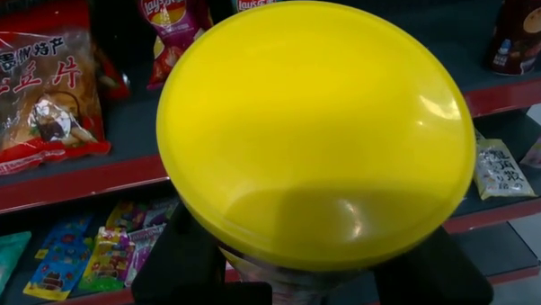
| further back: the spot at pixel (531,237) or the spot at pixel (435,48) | spot at pixel (531,237) |
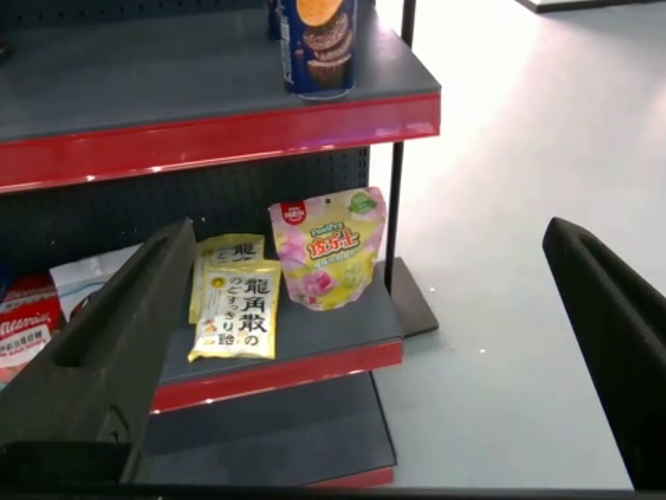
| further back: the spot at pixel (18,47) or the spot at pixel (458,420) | spot at pixel (458,420) |
